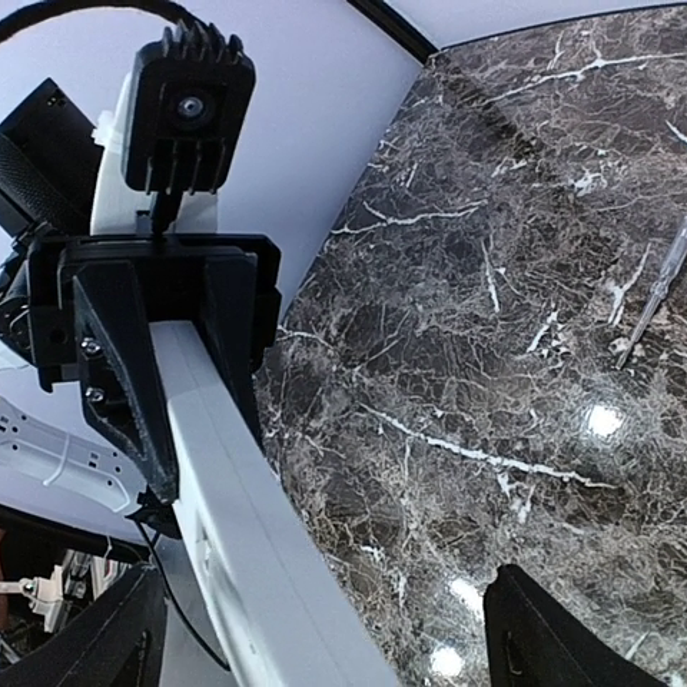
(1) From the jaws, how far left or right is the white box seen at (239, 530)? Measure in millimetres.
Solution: 18 millimetres left
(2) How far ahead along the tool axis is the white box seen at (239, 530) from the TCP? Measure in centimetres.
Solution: 0.6 centimetres
